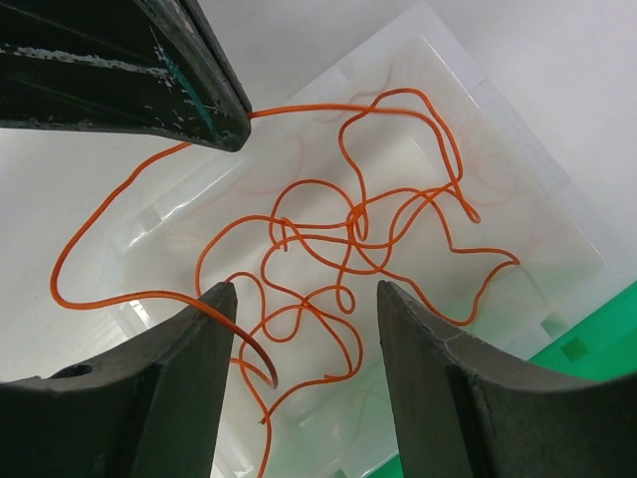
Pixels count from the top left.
Query: Depth reading at point x=208, y=237 (centimetres)? A rough figure will do. Spell it out.
Result: Twenty-three centimetres.
Query: Depth reading at point x=321, y=379 (centimetres)? A rough figure will do. Spell it out.
Result: Twenty-two centimetres.
Query: Depth reading at point x=19, y=180 (centimetres)? A rough figure will do. Spell it out.
Result: Twenty-four centimetres.
Query: Depth reading at the bin near x=526, y=213 (centimetres)? A rough figure will do. Spell it out.
Result: Twenty-two centimetres.
Query: Depth reading at point x=69, y=297 (centimetres)? A rough figure will do. Spell it out.
Result: Twenty-three centimetres.
Query: Depth reading at point x=466, y=110 (centimetres)? A rough figure will do. Spell it out.
Result: Twenty-two centimetres.
